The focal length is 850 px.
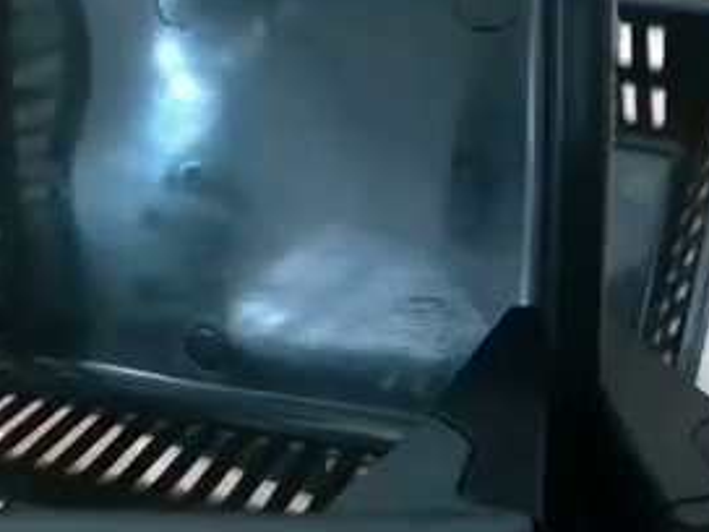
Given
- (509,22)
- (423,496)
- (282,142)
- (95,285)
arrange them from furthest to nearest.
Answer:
(95,285)
(282,142)
(509,22)
(423,496)

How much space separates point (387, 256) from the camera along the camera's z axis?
0.159 m

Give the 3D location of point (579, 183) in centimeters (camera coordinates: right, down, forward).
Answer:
(2.0, -0.7, 7.4)

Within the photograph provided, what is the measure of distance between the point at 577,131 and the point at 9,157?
15.0 cm

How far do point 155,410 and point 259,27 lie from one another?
0.083 metres

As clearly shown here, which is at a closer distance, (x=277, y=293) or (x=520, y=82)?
(x=520, y=82)

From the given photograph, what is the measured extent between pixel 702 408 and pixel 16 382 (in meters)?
0.164

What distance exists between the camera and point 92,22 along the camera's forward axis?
172mm

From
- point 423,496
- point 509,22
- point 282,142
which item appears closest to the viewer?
point 423,496

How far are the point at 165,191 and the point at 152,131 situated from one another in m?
0.012

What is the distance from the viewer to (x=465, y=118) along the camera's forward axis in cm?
14.5

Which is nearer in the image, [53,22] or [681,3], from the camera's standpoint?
[681,3]

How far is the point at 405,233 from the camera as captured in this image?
15.6 centimetres

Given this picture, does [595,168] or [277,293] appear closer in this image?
[595,168]

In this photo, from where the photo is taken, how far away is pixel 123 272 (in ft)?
0.609

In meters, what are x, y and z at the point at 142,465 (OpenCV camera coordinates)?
(-0.040, 0.038, 0.170)

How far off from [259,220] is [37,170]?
0.053 m

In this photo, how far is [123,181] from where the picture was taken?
0.589 feet

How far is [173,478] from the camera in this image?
166mm

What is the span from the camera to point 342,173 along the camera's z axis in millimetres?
158

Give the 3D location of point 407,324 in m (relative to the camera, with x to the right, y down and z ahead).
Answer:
(0.011, 0.011, 0.160)

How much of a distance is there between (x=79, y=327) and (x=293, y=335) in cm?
5.3

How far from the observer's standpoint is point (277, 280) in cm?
17.0
